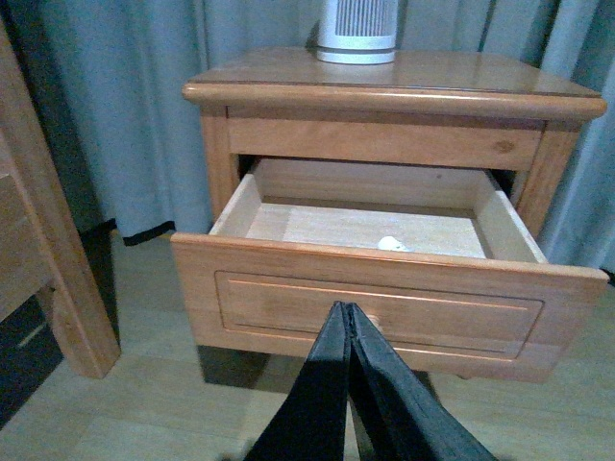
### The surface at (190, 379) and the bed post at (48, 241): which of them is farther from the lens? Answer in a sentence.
The surface at (190, 379) is more distant.

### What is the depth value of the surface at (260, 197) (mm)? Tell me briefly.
About 567 millimetres from the camera.

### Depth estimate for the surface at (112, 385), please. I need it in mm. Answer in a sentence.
I'd say 652 millimetres.

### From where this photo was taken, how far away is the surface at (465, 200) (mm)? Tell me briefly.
540 millimetres or so.

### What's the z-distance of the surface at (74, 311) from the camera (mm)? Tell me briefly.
576 millimetres, roughly.

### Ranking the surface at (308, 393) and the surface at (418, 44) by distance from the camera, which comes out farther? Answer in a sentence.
The surface at (418, 44) is further.

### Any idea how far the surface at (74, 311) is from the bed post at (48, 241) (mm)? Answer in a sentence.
It's about 128 millimetres.

